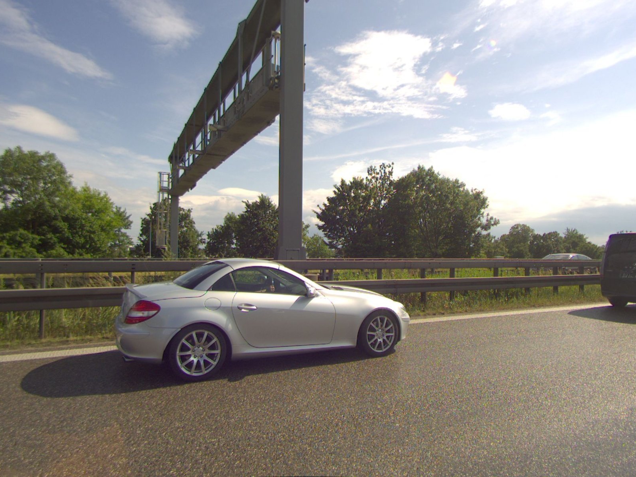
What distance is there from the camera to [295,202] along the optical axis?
9186mm

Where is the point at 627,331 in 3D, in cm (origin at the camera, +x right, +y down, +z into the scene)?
(558, 161, 723)

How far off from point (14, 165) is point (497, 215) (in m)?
45.0

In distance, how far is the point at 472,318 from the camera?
25.8ft

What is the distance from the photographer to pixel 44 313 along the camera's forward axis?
263 inches

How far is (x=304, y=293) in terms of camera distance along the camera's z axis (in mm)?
4857

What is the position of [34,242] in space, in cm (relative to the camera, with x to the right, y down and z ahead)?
(-2026, 27, 2737)

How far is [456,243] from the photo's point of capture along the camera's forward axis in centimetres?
4424

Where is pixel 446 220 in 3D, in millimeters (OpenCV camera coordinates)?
(13208, -1795, 40849)

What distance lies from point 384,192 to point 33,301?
3627cm

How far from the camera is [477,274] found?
37.8 feet

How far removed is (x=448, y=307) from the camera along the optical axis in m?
9.36

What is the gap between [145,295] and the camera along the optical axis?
4.04 meters

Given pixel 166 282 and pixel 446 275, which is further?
pixel 446 275

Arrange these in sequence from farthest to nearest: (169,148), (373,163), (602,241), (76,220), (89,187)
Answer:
(373,163) > (89,187) > (76,220) > (169,148) > (602,241)

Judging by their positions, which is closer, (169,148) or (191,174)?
(191,174)

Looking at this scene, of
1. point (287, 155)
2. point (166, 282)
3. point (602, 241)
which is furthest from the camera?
point (602, 241)

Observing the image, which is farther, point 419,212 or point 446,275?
point 419,212

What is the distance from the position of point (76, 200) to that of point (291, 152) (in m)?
34.0

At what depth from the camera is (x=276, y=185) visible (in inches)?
359

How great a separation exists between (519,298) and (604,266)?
6.79 ft

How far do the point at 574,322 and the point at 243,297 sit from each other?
262 inches

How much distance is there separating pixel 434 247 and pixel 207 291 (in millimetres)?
38589
